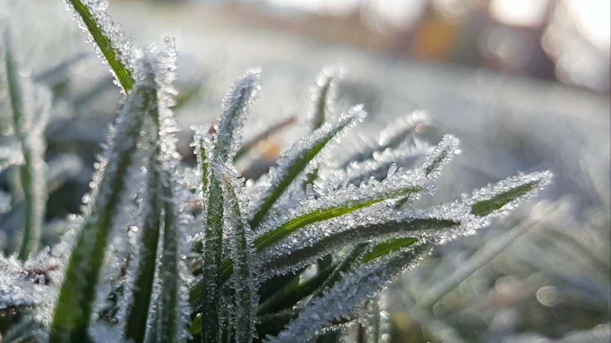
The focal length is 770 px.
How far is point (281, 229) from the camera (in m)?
0.12
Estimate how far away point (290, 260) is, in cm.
12.3
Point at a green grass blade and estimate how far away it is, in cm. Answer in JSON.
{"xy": [354, 237], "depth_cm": 11.8}
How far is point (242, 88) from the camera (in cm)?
12.9
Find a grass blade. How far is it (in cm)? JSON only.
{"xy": [99, 224], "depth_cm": 10.3}
